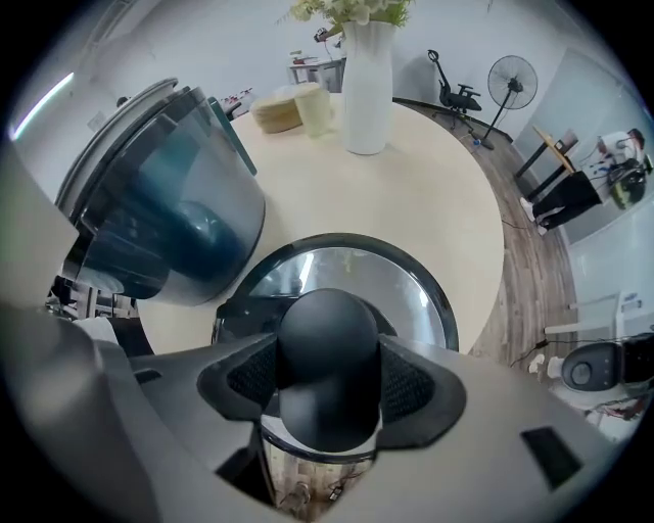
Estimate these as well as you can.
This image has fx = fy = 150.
> What is the distance between the camera and pixel (446, 343)? No need to be exact.
Approx. 12 centimetres.
> Of pixel (450, 289) and pixel (294, 314), which is a longer way from the camera?
Pixel (450, 289).
> Depth of pixel (404, 214) from the viewer? No need to be exact.
Approx. 21 centimetres.
> Along the viewing direction, how far away is the lid at (409, 290)? No need to be exact.
Approx. 13 centimetres.
> Give the depth of pixel (257, 285) relative to the camera. No need to be exact.
Approx. 14 centimetres.
> Camera distance of pixel (281, 344)? No need to be exact.
Approx. 9 centimetres.
> What is the depth value of pixel (404, 303)? No need to be exact.
Approx. 13 centimetres.
